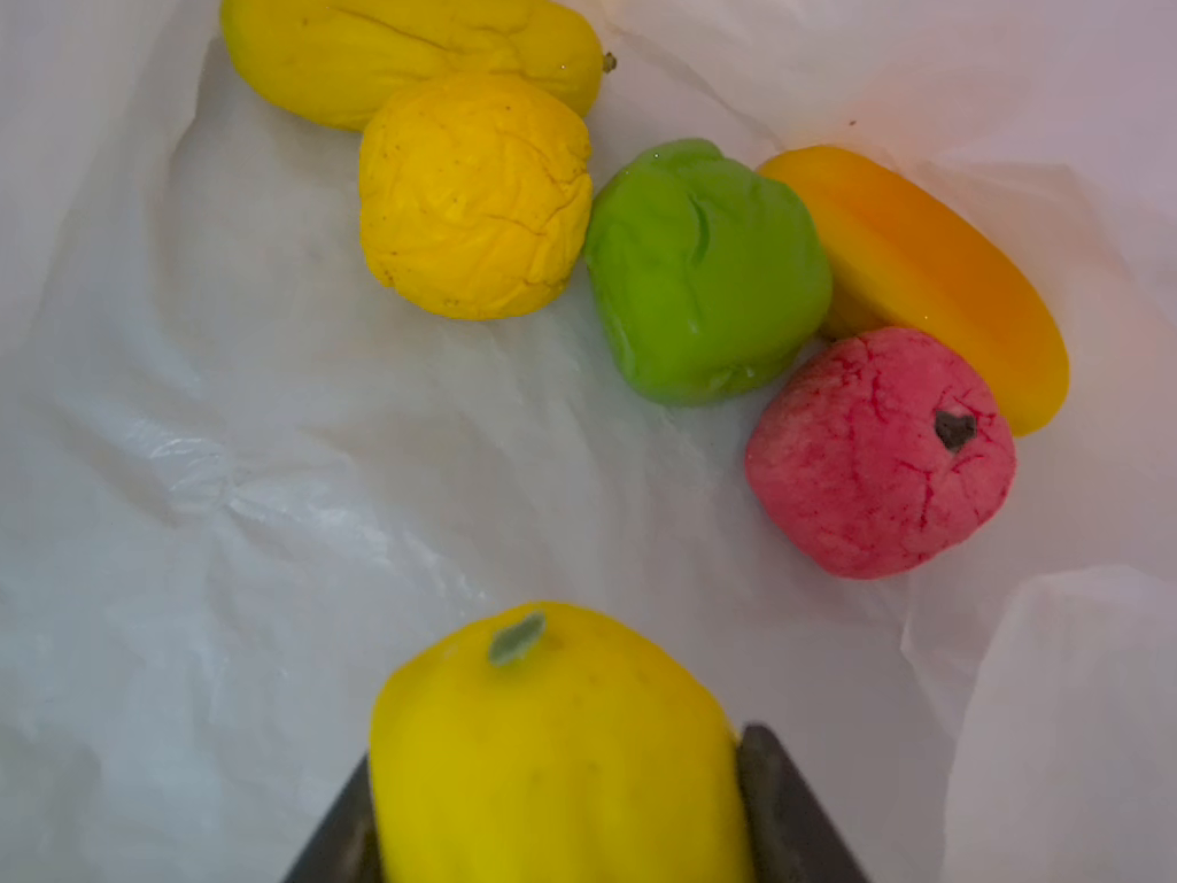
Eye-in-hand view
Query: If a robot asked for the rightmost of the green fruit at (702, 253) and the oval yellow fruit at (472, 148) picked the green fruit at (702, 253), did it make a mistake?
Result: no
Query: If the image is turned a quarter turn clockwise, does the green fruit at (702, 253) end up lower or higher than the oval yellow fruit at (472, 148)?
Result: lower
